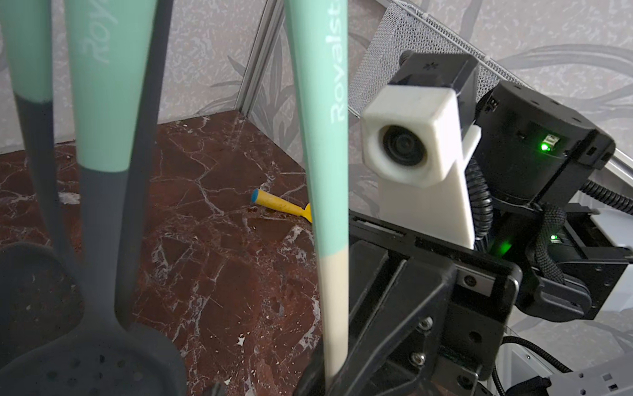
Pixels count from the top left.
As for the point at column 508, row 41 and the mint-green handle at column 326, row 168, the farther away is the point at column 508, row 41.
In the real scene, the mint-green handle at column 326, row 168 and the point at column 320, row 257 are separated by 0.028m, point to point.
Of the point at column 368, row 260 and the point at column 626, row 120, the one with the larger depth is the point at column 626, row 120.
Out of the point at column 320, row 257 and the point at column 278, row 339, closest to the camera is the point at column 320, row 257.
From the viewpoint of this photo, the point at column 427, row 156 is 0.120m away.
The vector from the point at column 556, row 137 to the point at column 278, row 339 has a length of 0.382m.
As the crow flies, the point at column 427, row 156 to the point at column 626, row 120 is 0.614m.
